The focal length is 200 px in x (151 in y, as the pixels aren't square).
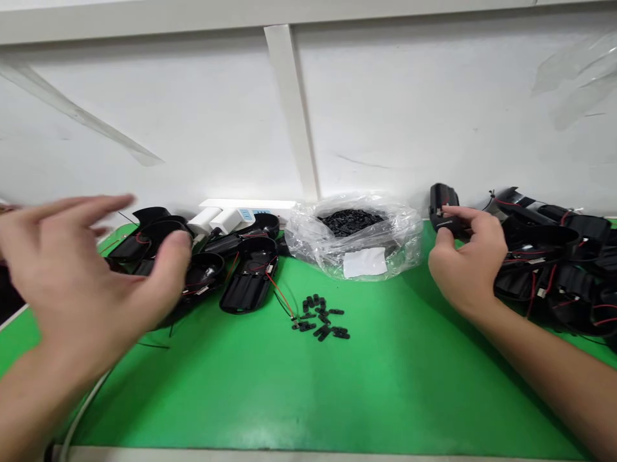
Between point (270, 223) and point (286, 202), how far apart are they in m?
0.059

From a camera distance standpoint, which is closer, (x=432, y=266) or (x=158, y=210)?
(x=432, y=266)

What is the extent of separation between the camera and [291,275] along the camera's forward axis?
12.67 inches

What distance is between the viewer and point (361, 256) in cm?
30.2

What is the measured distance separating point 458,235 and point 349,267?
16.1 centimetres

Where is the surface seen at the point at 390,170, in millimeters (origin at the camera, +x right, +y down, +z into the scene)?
(139, -136, 325)

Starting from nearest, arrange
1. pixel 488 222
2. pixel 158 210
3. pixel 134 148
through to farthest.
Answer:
1. pixel 488 222
2. pixel 134 148
3. pixel 158 210

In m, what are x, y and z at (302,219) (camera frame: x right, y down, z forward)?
(-0.006, -0.025, 0.329)

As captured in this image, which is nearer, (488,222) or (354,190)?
(488,222)

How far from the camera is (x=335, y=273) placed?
0.303 meters

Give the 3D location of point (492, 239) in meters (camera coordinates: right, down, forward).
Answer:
(0.196, 0.012, 0.190)

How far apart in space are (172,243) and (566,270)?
18.96 inches

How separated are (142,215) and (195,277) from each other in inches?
8.24

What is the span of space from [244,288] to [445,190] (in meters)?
0.363

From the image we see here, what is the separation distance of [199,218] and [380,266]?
1.054ft

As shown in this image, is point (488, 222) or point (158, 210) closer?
point (488, 222)

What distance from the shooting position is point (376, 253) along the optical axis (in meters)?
0.303

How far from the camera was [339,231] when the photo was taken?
344 millimetres

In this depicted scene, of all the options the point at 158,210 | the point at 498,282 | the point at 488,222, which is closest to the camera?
the point at 488,222

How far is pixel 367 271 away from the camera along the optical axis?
302 millimetres

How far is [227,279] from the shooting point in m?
0.314

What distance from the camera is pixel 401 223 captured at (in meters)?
0.314

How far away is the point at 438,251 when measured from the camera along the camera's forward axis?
208 millimetres
